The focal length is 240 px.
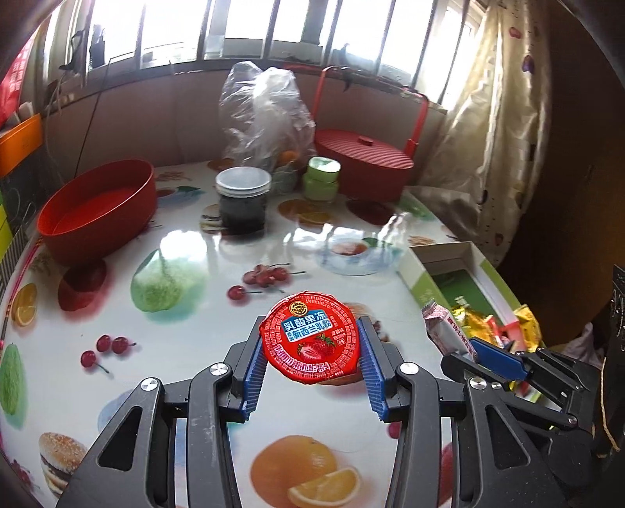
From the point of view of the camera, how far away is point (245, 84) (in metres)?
0.288

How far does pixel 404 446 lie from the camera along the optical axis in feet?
0.154

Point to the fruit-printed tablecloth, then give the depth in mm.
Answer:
[187,312], 204 mm

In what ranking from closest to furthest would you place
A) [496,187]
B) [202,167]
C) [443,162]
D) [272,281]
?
[272,281] → [202,167] → [496,187] → [443,162]

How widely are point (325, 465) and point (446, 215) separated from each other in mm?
666

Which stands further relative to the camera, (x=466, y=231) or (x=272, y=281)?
(x=466, y=231)

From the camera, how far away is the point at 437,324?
14.6 cm

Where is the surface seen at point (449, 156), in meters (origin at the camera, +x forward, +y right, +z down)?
(0.614, 0.438, -0.335)

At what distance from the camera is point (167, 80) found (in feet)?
1.028

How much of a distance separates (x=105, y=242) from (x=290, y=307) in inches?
10.47

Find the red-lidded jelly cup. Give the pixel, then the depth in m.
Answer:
[310, 336], 0.104 m

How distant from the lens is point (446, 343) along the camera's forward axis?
142 millimetres

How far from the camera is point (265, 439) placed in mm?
141

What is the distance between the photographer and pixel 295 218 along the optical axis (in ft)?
1.108

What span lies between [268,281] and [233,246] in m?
0.068

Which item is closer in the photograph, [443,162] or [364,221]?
[364,221]

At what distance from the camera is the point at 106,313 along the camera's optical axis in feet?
0.579

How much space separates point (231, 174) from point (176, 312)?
18.2 cm

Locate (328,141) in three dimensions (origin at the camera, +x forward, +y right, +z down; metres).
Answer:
(0.406, 0.033, -0.226)
